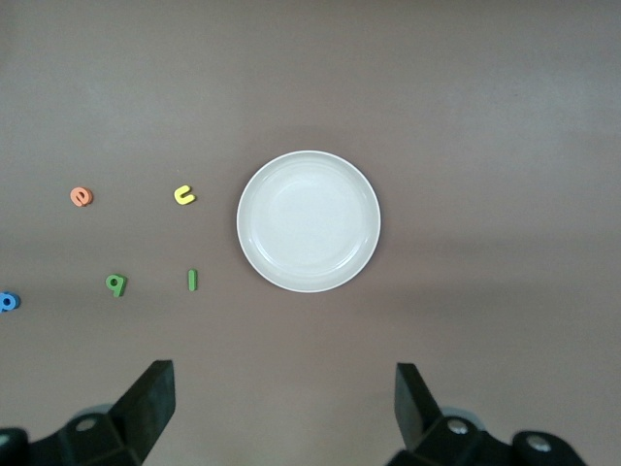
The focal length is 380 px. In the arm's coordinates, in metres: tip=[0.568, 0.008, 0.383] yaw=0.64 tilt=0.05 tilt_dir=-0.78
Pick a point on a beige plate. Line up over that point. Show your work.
Beige plate: at (310, 222)
Where the gripper would land: (300, 232)
Gap right in the image ≈ 0.014 m
Gap up in the image ≈ 0.015 m
Image right, in the arm's axes = (cos(yaw), sin(yaw)) = (cos(0.64), sin(0.64)) = (0.802, 0.597)
Image up, in the arm's axes = (-sin(yaw), cos(yaw)) = (-0.597, 0.802)
Move = gap right × image right + gap up × image up = 0.014 × (0.802, 0.597) + 0.015 × (-0.597, 0.802) = (0.002, 0.020) m
Goal = tip + move = (0.568, 0.008) + (0.002, 0.020) = (0.570, 0.028) m
Distance to move = √(0.002² + 0.020²) = 0.02010 m
Lined up before moving (within 0.02 m)? 0.02010 ≥ 0.02, so no
